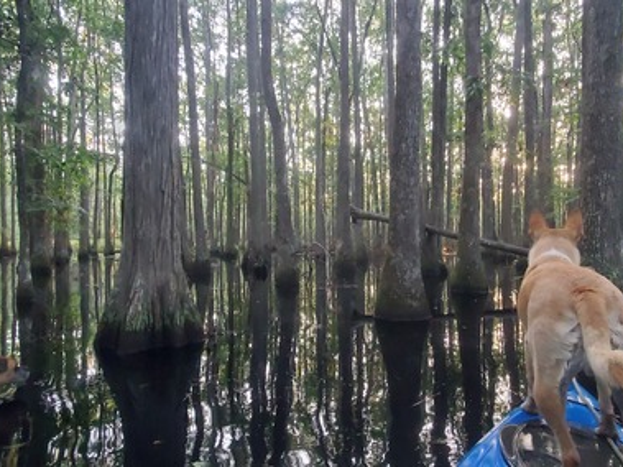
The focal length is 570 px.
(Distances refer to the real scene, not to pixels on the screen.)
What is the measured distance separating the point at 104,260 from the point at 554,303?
3269 cm

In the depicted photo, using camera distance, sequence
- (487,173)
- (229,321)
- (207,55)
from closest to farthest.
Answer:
(229,321)
(487,173)
(207,55)

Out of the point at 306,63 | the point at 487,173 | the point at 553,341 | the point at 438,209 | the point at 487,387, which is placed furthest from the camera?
the point at 306,63

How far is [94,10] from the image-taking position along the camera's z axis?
72.9 ft

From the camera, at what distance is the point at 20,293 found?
1163 centimetres

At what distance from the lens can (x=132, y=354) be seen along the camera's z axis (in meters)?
7.52

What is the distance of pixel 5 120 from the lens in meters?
10.5

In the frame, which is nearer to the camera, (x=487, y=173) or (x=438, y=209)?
(x=438, y=209)

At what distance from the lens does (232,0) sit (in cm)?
3039

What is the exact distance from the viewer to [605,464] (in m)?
2.88

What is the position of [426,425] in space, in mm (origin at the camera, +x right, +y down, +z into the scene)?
(979, 1626, 4818)

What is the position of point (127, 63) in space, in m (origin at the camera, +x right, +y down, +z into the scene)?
(-2.56, -2.37, 8.12)

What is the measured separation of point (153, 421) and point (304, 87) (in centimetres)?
3094

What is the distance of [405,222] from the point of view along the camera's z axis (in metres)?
9.73

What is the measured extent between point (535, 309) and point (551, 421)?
1.78ft

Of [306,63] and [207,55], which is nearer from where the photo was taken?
[207,55]

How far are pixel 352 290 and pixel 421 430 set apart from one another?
34.1 feet

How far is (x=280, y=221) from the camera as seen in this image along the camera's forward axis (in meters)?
15.6

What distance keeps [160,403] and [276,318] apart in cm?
527

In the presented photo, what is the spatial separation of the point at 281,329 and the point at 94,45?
2355 centimetres

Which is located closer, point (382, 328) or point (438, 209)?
point (382, 328)

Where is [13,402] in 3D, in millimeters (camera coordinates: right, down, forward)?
(-2893, 1643, 5728)

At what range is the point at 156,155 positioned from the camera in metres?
8.13
